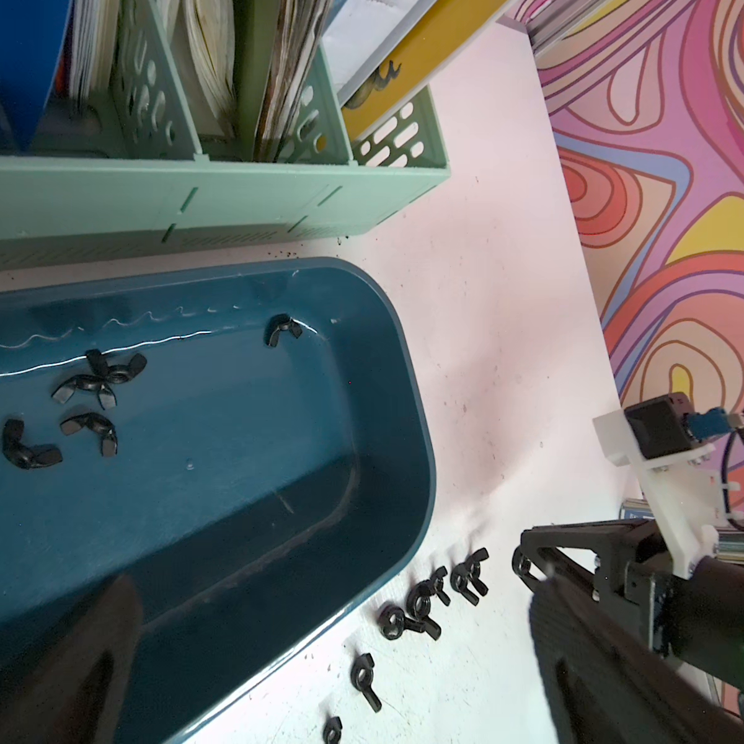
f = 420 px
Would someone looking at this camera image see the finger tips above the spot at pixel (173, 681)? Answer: yes
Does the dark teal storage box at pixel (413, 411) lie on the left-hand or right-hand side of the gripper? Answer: right
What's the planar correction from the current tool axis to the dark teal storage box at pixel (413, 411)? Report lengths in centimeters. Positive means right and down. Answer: (4.8, 4.8)
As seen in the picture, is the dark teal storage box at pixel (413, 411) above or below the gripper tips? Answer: above
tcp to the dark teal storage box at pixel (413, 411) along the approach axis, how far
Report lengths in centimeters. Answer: 15.0
